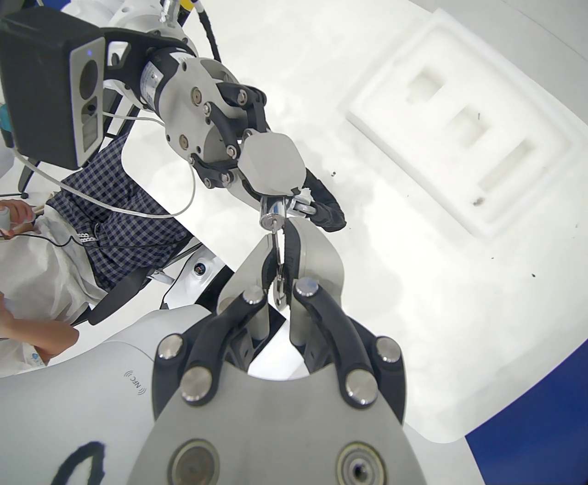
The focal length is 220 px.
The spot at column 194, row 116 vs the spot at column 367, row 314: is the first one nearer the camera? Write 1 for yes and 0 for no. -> 1
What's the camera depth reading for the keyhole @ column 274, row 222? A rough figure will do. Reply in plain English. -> It's roughly 152 millimetres from the lens.
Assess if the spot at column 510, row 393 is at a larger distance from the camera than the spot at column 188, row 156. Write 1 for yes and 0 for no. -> 1
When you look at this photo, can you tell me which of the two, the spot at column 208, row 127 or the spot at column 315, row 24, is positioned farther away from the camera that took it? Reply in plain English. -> The spot at column 315, row 24 lies farther out.
